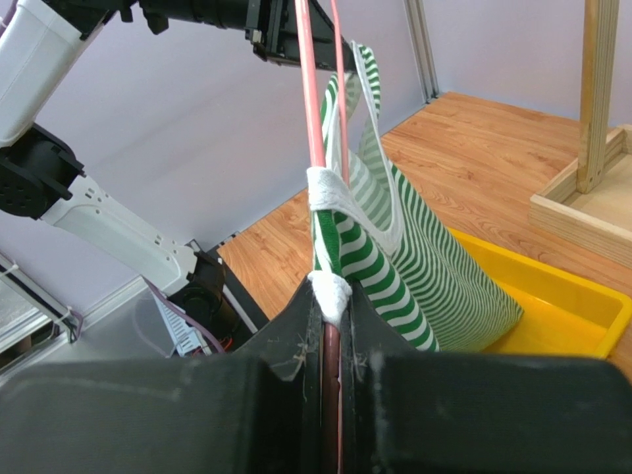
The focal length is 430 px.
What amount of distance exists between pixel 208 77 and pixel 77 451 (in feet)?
2.972

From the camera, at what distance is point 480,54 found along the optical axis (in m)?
0.935

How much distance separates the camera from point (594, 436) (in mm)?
29

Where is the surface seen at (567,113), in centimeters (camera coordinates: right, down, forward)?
(51.2, -25.2, 83.3)

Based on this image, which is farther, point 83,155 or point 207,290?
point 83,155

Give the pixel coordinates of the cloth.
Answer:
(414,247)

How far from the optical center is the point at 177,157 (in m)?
0.889

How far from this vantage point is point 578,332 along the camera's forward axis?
0.513 metres

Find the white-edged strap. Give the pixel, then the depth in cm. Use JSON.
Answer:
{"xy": [328, 291], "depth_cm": 11.5}

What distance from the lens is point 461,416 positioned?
0.102ft

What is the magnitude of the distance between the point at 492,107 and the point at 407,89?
0.250 metres

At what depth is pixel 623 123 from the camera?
0.747 meters

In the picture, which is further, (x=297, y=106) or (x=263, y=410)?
(x=297, y=106)

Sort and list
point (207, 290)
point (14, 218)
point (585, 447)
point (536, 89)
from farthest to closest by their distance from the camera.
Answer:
point (536, 89) → point (14, 218) → point (207, 290) → point (585, 447)

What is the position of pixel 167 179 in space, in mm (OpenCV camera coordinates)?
(-307, -120, 898)

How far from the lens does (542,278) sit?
53.6 centimetres

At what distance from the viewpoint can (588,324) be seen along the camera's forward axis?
51.4cm

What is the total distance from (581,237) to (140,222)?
0.627 metres

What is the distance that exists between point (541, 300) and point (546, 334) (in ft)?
0.172
